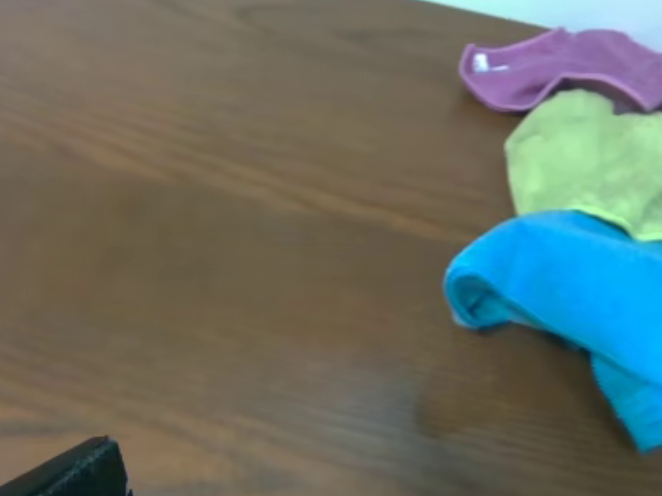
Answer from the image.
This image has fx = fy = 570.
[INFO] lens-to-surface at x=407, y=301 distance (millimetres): 356
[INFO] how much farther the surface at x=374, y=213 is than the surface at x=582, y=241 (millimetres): 93
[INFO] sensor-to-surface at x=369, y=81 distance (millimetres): 512
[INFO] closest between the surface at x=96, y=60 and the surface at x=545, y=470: surface at x=545, y=470
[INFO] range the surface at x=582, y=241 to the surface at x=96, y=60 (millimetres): 420
